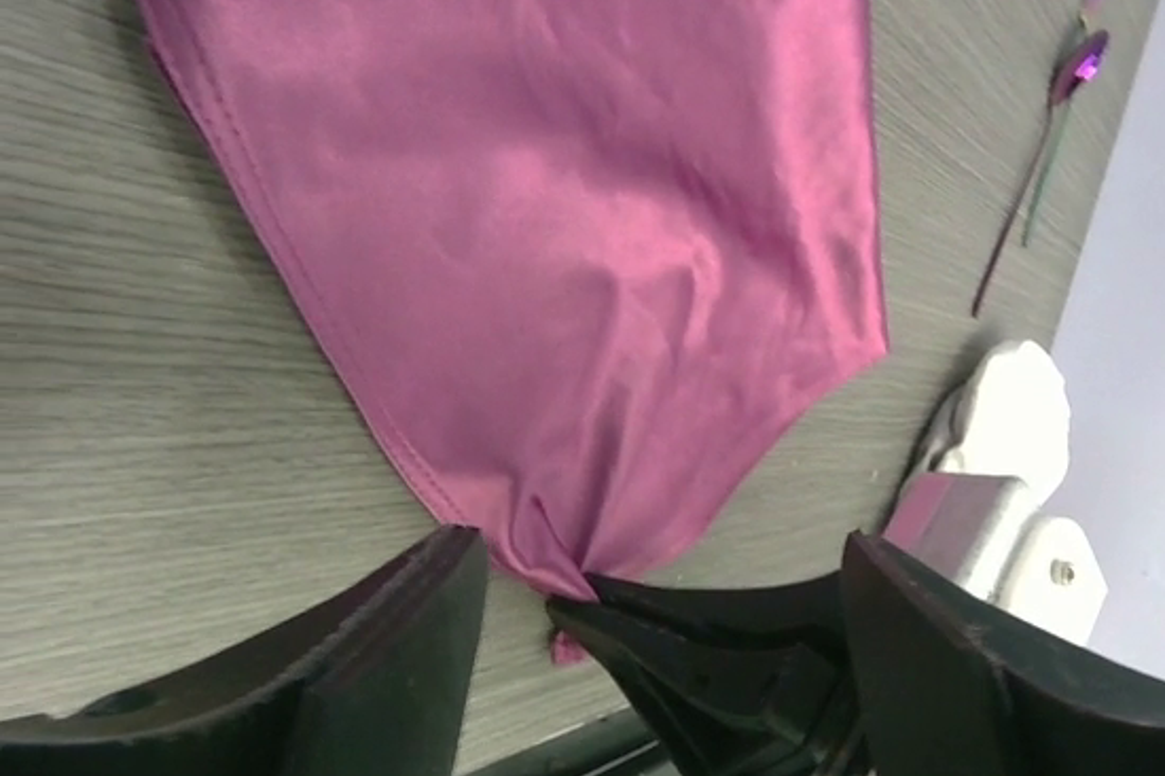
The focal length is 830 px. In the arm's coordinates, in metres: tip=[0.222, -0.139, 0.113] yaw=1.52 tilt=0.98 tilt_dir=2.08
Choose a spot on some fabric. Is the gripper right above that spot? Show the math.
Fabric: pixel (547, 168)
Spot straight below the gripper: (340, 408)
Offset right in the image ~ 0.073 m
Offset up in the image ~ 0.051 m
Image right, in the arm's axes = (cos(yaw), sin(yaw)) = (cos(1.52), sin(1.52)) = (0.051, 0.999)
Image up, in the arm's axes = (-sin(yaw), cos(yaw)) = (-0.999, 0.051)
Move = offset right * image right + offset up * image up = 0.073 * (0.051, 0.999) + 0.051 * (-0.999, 0.051) = (-0.047, 0.076) m
New position = tip + move = (0.222, -0.139) + (-0.047, 0.076) = (0.175, -0.063) m
Distance to move = sqrt((-0.047)**2 + 0.076**2) = 0.089 m
Lined up (within 0.02 m)? 0.089 >= 0.02, so no
